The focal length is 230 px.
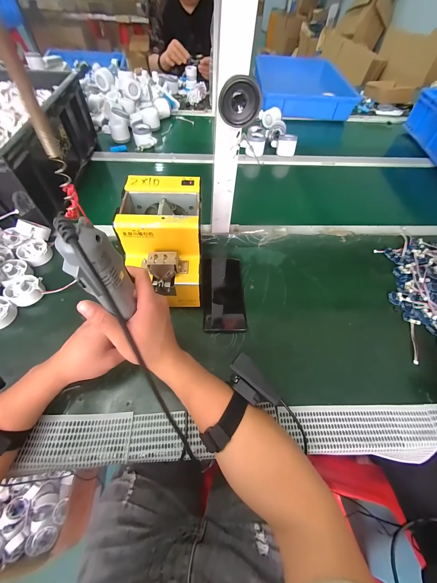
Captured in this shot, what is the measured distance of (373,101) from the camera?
3.358ft

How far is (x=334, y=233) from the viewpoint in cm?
53.1

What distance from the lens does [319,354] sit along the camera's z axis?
0.391 metres

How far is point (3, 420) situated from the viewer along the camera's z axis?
26.3cm

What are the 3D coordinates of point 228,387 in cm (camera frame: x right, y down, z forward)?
(1.2, 11.9, 28.8)

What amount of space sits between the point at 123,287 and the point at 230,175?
0.939ft

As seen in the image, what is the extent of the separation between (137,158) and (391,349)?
2.785ft

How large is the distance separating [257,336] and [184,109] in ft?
3.210

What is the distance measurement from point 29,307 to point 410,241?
0.802 metres

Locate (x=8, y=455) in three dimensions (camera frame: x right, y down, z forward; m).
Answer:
(-0.246, 0.191, 0.271)

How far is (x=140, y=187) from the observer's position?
380mm

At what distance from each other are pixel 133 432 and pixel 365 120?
1.359 m

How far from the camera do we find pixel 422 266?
1.569 feet

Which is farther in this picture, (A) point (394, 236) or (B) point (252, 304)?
(A) point (394, 236)

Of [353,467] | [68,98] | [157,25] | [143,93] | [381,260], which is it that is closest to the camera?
[381,260]

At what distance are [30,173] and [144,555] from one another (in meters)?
0.698

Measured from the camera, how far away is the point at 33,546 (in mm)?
611

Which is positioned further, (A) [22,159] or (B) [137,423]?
(A) [22,159]

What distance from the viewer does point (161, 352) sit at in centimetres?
28.0

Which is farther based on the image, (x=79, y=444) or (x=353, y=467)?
(x=353, y=467)

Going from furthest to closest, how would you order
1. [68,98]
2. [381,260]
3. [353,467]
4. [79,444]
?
[353,467]
[68,98]
[381,260]
[79,444]

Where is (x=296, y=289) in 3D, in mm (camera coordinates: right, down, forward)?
(154, -5, 456)

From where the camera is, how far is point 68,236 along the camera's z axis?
0.501 ft
